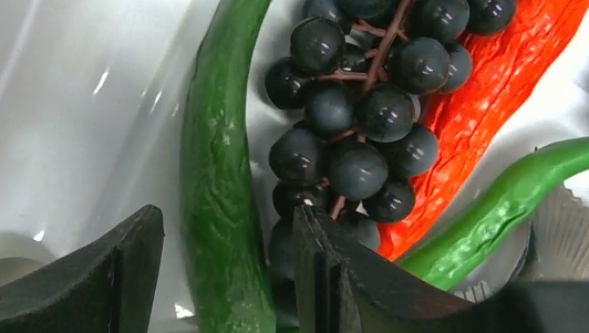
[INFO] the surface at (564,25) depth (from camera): 7 inches
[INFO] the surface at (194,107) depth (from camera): 6 inches
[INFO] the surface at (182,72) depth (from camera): 6 inches
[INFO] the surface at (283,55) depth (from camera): 7 inches
